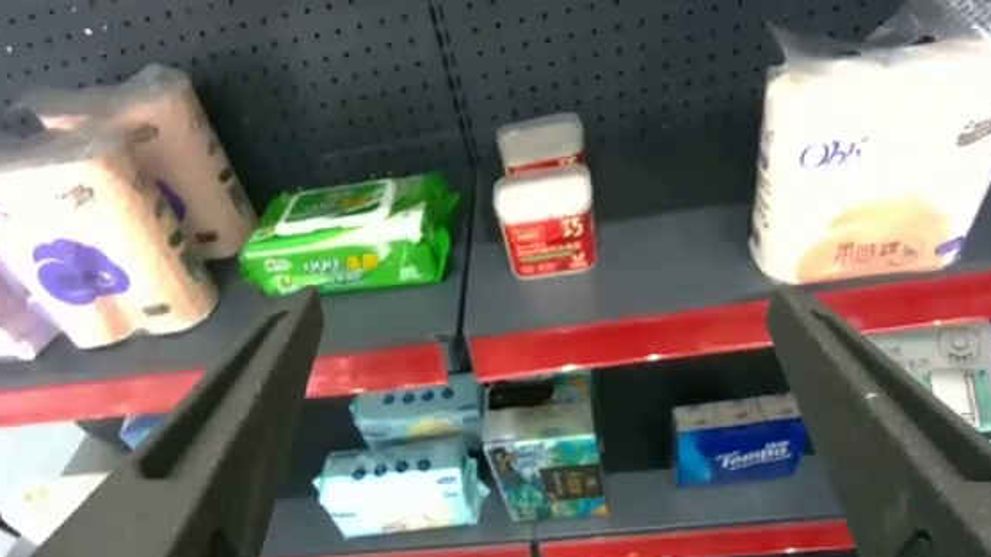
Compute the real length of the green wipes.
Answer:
19.9 cm
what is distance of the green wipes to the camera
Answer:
53.8 cm
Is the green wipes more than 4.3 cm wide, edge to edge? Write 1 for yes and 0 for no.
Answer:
1
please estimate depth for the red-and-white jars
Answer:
49.3 cm
